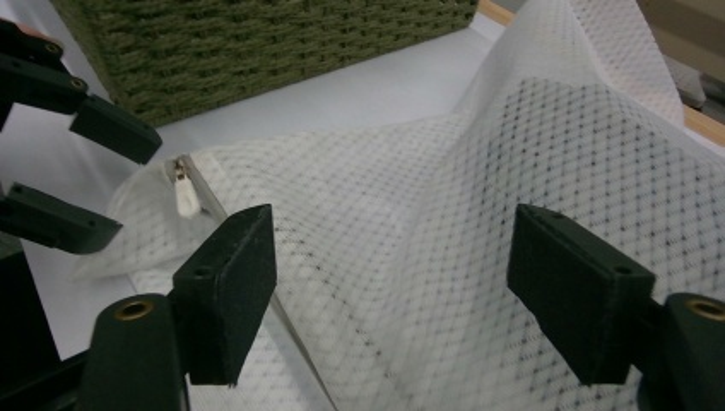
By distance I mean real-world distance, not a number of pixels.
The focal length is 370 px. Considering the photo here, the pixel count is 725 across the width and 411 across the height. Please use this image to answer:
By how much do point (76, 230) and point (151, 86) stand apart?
0.426 feet

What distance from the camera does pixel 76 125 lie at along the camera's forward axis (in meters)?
0.20

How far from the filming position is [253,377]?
17.4 cm

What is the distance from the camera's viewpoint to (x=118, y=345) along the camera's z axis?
57 millimetres

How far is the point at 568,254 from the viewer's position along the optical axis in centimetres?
7.9

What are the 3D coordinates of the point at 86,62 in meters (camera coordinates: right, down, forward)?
(-0.226, -0.117, 0.303)

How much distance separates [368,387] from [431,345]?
0.04 metres

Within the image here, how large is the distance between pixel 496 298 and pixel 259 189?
12.7cm

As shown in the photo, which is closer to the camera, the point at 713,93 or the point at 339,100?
the point at 339,100

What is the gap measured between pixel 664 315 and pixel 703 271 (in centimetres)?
10.4

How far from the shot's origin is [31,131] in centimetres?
25.2

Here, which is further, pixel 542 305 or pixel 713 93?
pixel 713 93

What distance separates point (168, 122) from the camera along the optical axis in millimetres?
272

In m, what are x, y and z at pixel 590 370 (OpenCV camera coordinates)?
(0.045, 0.032, 0.072)

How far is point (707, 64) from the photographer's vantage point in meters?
1.10

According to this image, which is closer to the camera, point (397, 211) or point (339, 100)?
point (397, 211)

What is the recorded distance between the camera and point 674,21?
1114 millimetres

